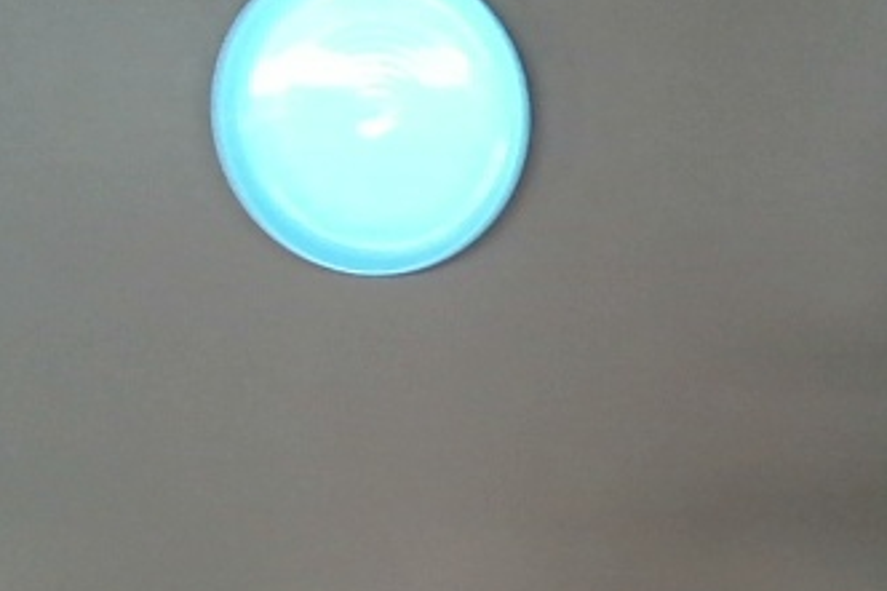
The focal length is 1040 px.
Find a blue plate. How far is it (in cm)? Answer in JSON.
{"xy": [372, 97], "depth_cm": 62.0}
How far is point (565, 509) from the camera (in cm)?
68.6
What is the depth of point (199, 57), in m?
0.620
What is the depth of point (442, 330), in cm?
65.8
